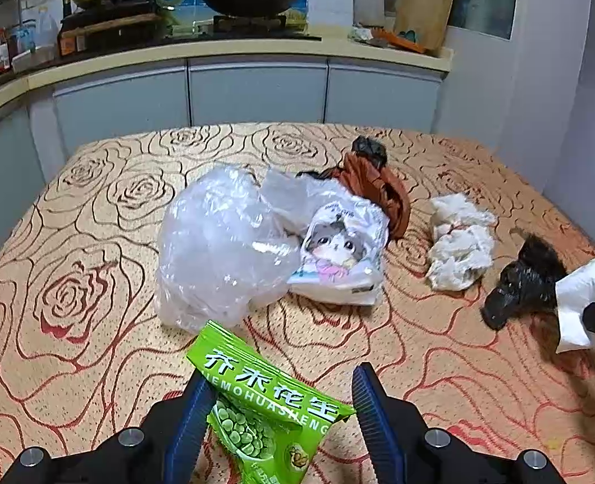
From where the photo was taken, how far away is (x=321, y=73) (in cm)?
84.7

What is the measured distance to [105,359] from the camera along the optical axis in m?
0.167

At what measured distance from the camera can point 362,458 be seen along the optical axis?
0.445 feet

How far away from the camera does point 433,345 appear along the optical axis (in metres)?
0.193

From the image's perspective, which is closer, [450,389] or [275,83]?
[450,389]

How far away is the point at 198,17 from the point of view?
1.096 metres

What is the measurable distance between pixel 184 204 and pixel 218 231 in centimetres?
3.5

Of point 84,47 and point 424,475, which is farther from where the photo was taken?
point 84,47

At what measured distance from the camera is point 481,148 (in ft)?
1.713

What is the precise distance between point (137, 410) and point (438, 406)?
0.520ft

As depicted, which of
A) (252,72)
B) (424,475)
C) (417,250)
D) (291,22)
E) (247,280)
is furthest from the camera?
(291,22)

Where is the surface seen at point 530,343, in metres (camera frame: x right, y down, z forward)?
(0.166, 0.065, 0.196)

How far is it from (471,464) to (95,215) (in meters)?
0.327

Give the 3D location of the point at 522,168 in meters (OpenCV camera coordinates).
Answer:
(0.663, -0.239, 0.852)

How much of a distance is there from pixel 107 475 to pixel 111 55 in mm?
899

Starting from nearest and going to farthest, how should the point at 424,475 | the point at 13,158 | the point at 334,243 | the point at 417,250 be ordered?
the point at 424,475 → the point at 334,243 → the point at 417,250 → the point at 13,158

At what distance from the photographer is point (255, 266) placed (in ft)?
0.524

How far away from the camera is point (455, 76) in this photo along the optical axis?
87.6 centimetres

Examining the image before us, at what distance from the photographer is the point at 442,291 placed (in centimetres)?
23.2

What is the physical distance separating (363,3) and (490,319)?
1403 millimetres

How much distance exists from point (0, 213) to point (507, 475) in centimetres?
83.6

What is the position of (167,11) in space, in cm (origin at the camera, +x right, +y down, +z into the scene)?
(-47.2, -90.5, 104.5)
